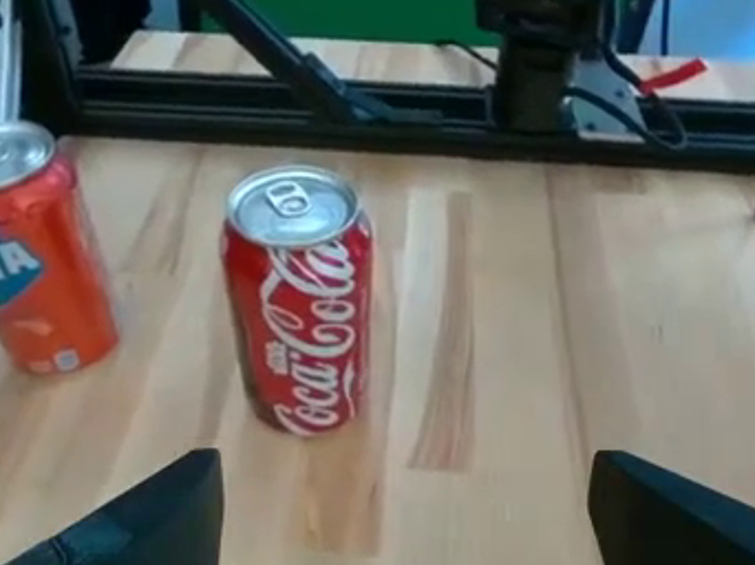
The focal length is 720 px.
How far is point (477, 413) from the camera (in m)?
0.378
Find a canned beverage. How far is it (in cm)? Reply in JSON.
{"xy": [5, 201], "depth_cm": 31.1}
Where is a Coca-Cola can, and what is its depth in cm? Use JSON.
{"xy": [296, 246], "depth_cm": 27.9}
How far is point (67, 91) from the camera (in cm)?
53.1
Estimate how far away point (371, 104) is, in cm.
53.0
